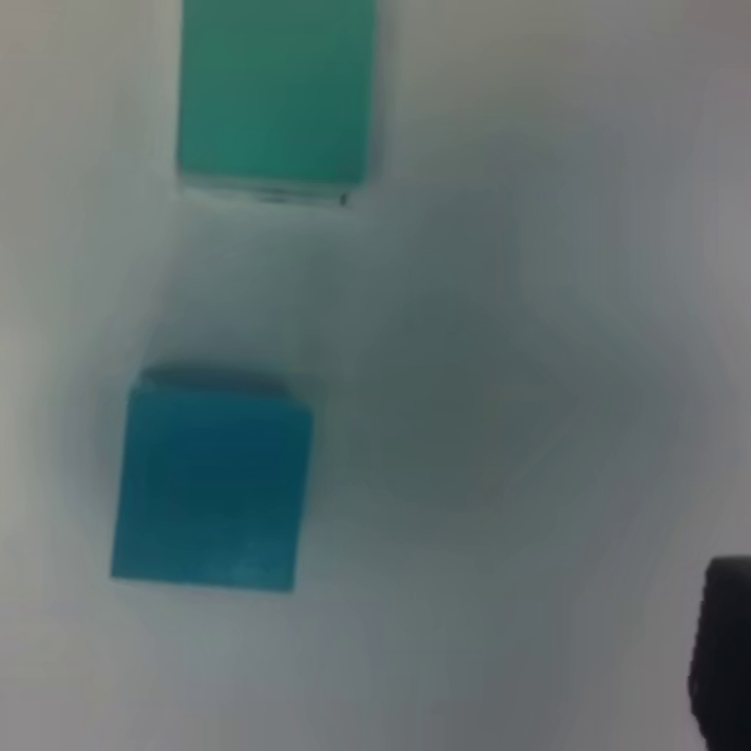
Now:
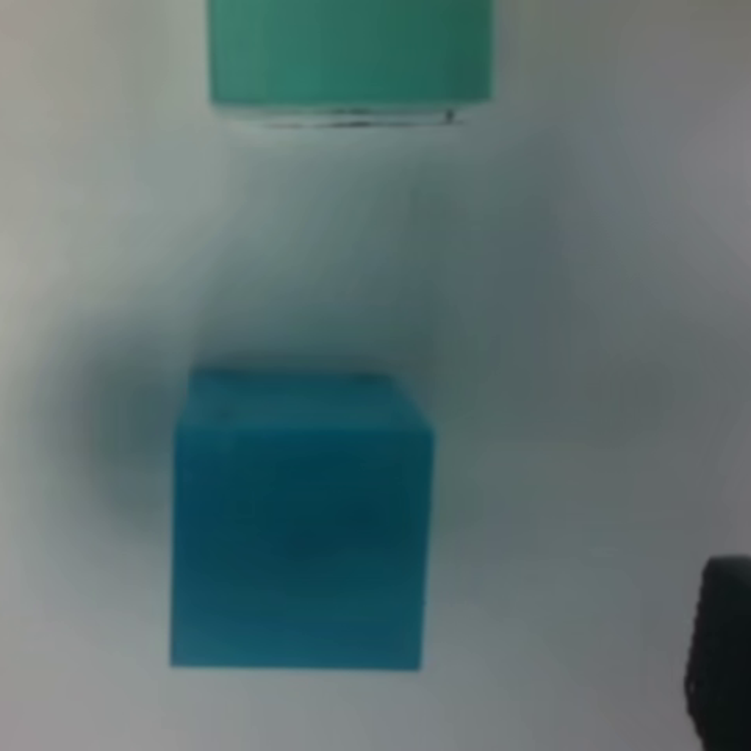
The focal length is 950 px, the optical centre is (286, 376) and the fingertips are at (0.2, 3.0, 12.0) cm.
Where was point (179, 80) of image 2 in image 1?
[154, 159]
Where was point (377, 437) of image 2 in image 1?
[273, 413]
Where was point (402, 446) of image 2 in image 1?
[288, 422]
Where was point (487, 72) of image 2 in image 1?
[361, 164]
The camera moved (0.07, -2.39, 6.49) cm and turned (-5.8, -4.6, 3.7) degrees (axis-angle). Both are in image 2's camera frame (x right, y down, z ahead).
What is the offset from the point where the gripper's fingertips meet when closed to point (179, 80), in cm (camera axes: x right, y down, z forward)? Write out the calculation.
In image 1: (154, 159)
Lens distortion: small, but the parallax is too slight for a reliable depth
Depth ~ 16.7 cm
Right of the camera = (x - centre x) * depth / focal length = (179 - 286) * 16.7 / 950 = -1.9 cm
Down from the camera = (y - centre y) * depth / focal length = (80 - 376) * 16.7 / 950 = -5.2 cm
From the fingertips = (right, down, depth) - fingertips = (-1.9, -5.2, 16.7) - (0.2, 3.0, 12.0) = (-2.1, -8.2, 4.7) cm
Between the fingers? no
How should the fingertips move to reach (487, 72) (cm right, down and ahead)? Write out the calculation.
In image 1: (361, 164)
Lens distortion: small
With the camera's turn undone = (361, 164) rotated by (5.8, 4.6, -3.7) degrees = (424, 51)
Shift in x = 424 - 487 = -63 px
Pixels from centre = 424 - 286 = 138 px
Depth = (focal length * move right - pixels from centre * move ahead) / shift = (950 * 0.07 - 138 * 6.49) / (-63) = (66.5 - 895.62) / (-63) = -829.12 / (-63) = 13.2 cm
Right of the camera = (x - centre x) * depth / focal length = (487 - 286) * 13.2 / 950 = 2.8 cm
Down from the camera = (y - centre y) * depth / focal length = (72 - 376) * 13.2 / 950 = -4.2 cm
From the fingertips = (right, down, depth) - fingertips = (2.8, -4.2, 13.2) - (0.2, 3.0, 12.0) = (2.6, -7.2, 1.2) cm
Between the fingers? no
